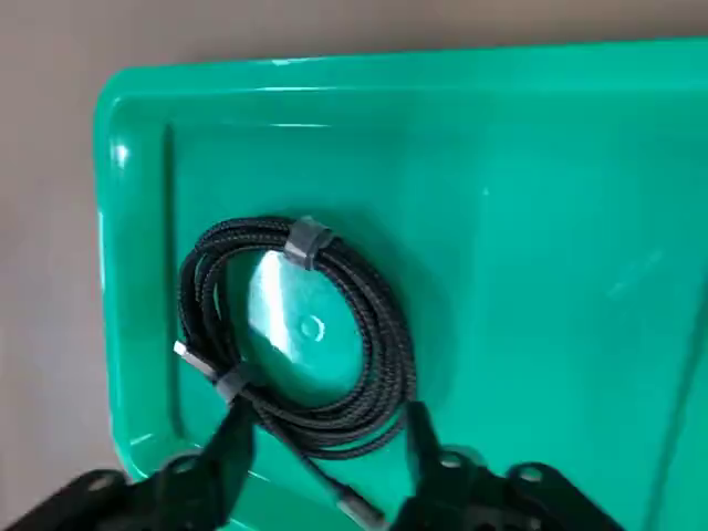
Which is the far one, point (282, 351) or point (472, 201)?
point (282, 351)

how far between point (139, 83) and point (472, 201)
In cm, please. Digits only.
18.7

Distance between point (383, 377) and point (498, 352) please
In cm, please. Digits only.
5.6

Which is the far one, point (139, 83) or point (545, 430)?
point (139, 83)

